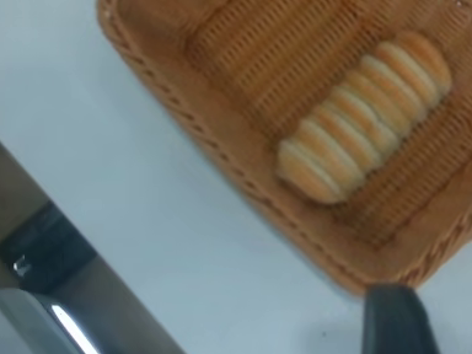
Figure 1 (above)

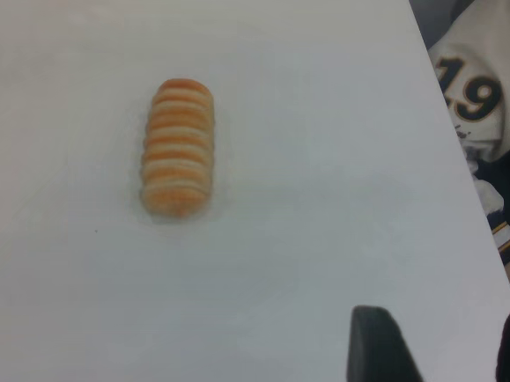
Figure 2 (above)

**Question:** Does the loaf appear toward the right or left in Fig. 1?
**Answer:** right

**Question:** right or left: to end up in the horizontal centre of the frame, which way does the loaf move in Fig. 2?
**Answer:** right

